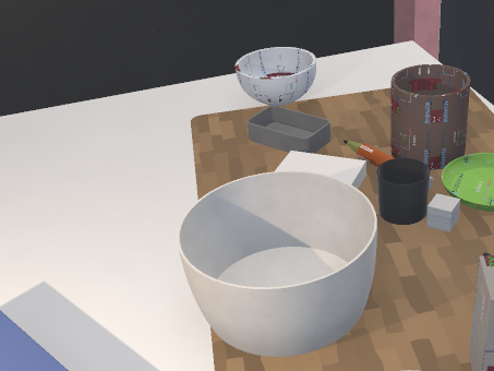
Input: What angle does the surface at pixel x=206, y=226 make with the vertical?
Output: roughly 4°
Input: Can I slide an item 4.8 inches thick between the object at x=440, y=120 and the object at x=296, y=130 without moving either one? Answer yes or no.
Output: no
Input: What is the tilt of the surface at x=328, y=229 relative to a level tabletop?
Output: roughly 80°
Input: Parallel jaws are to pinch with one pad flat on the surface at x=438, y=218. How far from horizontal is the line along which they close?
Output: roughly 0°
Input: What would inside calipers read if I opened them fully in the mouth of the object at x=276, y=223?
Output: roughly 5.6 inches
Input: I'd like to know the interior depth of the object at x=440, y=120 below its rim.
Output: roughly 3.0 inches
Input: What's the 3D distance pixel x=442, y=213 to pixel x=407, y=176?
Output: roughly 2.3 inches
